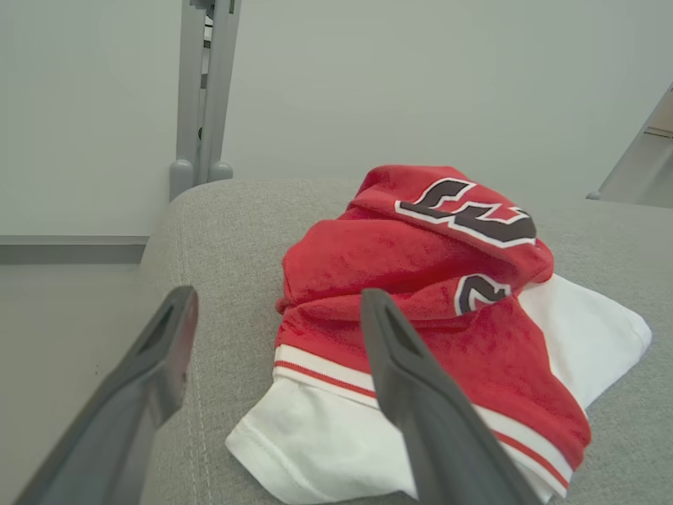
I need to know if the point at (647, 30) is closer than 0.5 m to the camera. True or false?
False.
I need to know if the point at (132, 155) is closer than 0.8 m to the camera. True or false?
True.
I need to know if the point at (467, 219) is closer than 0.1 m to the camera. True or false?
False.
